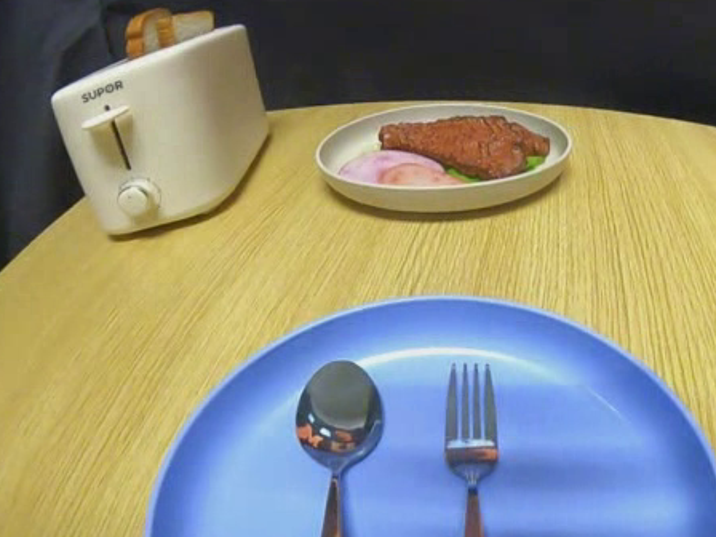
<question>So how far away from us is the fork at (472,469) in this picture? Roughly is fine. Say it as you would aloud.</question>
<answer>Seven inches.</answer>
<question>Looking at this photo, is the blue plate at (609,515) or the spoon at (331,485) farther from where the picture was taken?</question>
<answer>The spoon.</answer>
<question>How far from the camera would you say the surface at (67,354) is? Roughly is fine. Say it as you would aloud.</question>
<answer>Twelve inches.</answer>
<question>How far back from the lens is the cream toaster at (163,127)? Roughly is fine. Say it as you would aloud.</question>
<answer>Fourteen inches.</answer>
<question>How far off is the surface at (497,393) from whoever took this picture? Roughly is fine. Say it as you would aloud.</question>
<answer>Eight inches.</answer>
